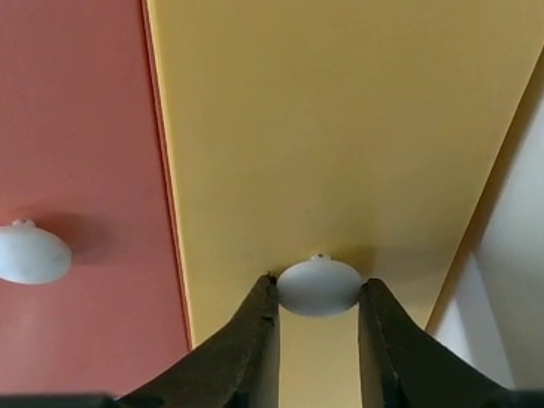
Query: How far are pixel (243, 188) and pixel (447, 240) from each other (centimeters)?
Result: 5.5 cm.
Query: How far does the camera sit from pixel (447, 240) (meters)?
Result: 0.143 m.
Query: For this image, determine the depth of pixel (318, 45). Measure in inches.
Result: 3.9 in.
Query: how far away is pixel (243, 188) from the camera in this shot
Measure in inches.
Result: 4.9 in.
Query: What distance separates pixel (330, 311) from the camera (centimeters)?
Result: 14.7 cm.
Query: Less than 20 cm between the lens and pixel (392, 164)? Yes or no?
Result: Yes.
